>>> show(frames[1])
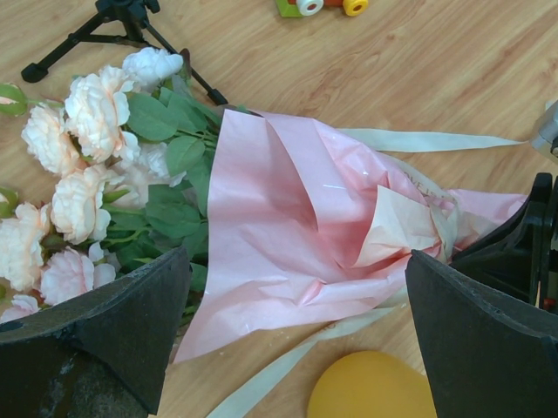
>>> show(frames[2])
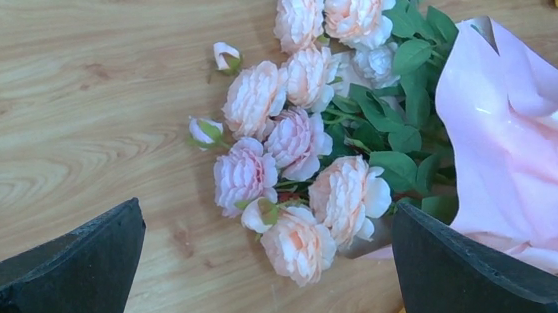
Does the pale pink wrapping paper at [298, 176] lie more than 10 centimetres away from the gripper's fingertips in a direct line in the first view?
Yes
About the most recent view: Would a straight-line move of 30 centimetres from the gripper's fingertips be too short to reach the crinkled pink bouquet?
No
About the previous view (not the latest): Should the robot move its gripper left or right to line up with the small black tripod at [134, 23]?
Left
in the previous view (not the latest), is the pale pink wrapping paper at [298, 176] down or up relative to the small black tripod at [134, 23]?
Down
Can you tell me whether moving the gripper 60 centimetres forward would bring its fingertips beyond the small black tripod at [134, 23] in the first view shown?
Yes
